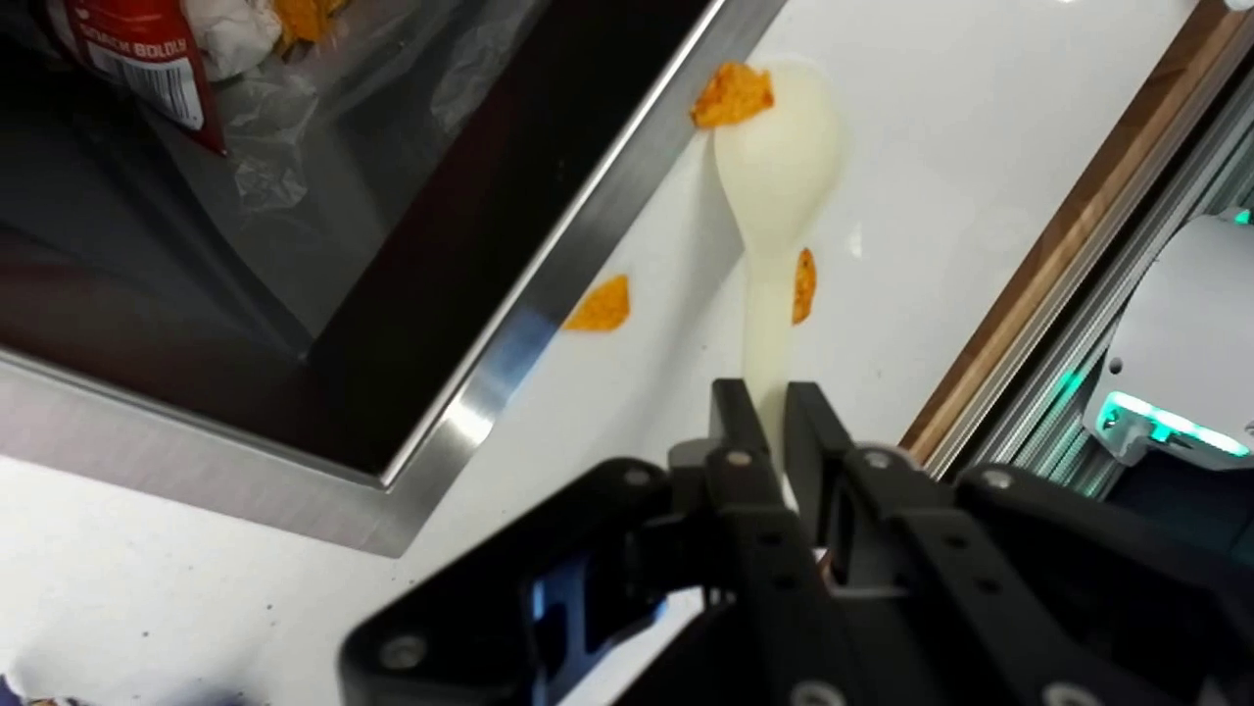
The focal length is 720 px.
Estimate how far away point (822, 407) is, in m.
0.153
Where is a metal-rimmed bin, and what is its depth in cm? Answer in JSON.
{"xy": [589, 236], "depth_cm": 18.4}
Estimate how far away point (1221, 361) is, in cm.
43.1
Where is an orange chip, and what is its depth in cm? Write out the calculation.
Pixel: (732, 95)
Edge pixels: (725, 64), (736, 123)
Size in pixels = sqrt((736 - 725)^2 + (123 - 64)^2) = 60 px
Physical size ≈ 1.5 cm
Depth = focal length * physical size / size in pixels = 720 * 1.5 / 60 = 18.0 cm
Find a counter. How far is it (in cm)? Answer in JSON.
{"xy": [930, 127], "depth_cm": 25.2}
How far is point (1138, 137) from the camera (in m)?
0.460
